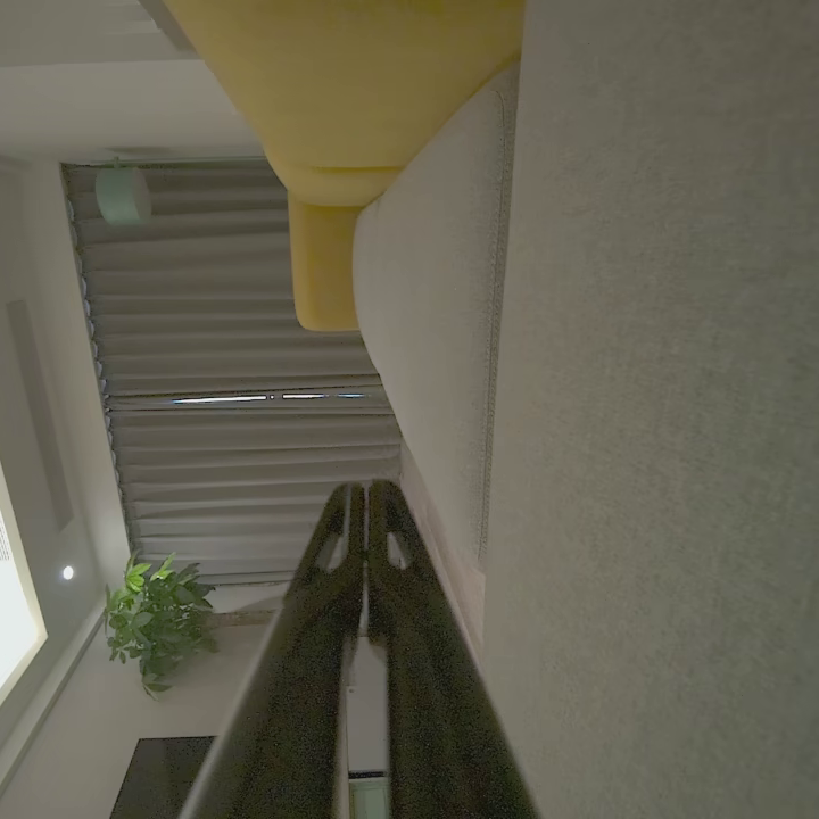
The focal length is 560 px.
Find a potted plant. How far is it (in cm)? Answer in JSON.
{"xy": [156, 619], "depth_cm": 331.2}
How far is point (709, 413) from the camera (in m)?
0.168
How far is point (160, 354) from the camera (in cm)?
367.8
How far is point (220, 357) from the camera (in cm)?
370.6
